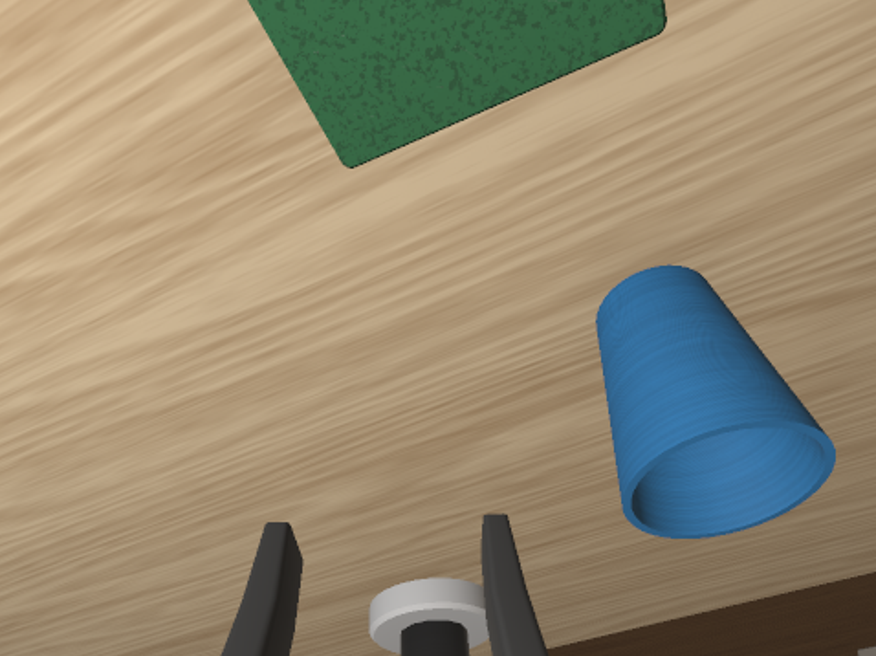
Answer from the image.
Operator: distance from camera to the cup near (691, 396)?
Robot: 19.8 cm.
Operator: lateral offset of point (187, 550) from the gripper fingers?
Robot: 13.8 cm left.
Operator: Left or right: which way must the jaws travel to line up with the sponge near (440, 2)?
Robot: Right.
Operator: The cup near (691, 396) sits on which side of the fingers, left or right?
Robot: Right.
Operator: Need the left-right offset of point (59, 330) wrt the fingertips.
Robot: 13.4 cm left.
